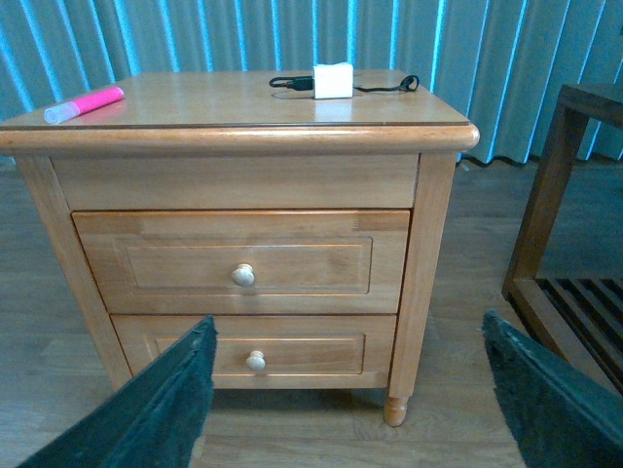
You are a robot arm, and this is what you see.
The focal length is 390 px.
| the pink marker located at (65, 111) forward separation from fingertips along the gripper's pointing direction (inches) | 13 |
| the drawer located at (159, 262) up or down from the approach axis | down |
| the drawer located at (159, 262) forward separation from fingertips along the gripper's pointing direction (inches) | 12 |
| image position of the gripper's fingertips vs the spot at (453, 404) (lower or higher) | higher |
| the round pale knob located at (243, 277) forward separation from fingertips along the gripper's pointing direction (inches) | 11 |
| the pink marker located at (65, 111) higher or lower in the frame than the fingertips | higher |
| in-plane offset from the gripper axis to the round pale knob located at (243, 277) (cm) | left by 9 / down by 19 |
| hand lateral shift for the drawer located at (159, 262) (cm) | left by 19 |
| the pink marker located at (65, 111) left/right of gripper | left |
